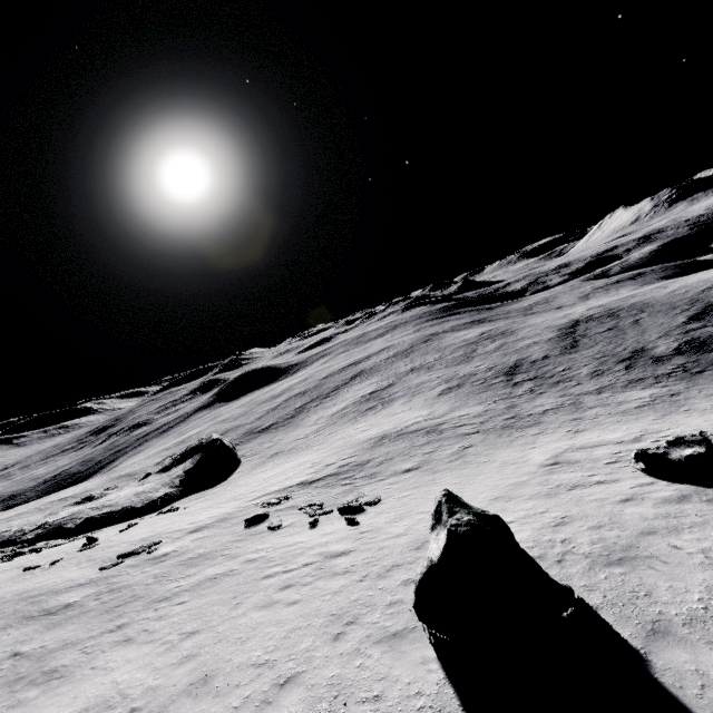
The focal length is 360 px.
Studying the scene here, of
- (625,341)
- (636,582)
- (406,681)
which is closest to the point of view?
(406,681)

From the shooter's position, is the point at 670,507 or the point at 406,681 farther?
the point at 670,507

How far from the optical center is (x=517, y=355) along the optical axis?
47.2 m

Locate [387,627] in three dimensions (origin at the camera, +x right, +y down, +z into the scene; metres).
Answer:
(0.70, 6.20, 8.15)

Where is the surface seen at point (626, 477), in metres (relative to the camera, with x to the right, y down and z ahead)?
(10.72, 4.80, 14.15)

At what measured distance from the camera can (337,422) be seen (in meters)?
50.8

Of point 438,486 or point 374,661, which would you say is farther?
point 438,486

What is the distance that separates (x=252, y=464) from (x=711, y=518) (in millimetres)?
45928

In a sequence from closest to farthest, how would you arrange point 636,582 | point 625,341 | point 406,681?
1. point 406,681
2. point 636,582
3. point 625,341

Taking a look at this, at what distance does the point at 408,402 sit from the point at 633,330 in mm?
27179

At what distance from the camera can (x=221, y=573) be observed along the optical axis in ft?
43.7

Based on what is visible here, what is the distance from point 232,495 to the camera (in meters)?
29.1

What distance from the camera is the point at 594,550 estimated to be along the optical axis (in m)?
9.46

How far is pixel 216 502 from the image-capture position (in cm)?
2780

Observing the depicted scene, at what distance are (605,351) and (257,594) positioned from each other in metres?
40.8

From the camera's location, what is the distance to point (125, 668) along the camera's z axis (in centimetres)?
900

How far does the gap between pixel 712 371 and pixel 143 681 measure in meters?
37.5

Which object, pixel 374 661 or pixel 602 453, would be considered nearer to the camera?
pixel 374 661

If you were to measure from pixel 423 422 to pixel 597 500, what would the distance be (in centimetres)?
2004

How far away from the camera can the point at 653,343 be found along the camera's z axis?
3569 centimetres

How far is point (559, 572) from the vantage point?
8.80 meters

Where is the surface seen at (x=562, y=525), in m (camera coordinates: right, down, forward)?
(6.48, 5.32, 11.23)

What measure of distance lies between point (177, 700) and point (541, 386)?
3501cm
